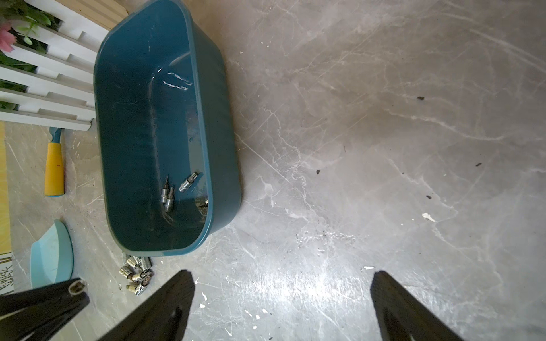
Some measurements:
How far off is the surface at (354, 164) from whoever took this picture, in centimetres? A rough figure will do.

~19 centimetres.

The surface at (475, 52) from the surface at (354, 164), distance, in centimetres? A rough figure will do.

~12 centimetres.

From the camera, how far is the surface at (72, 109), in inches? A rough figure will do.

~13 inches.

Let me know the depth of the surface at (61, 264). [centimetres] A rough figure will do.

~37 centimetres.

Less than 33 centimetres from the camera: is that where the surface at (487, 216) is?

Yep.

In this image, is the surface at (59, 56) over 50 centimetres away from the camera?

Nope.

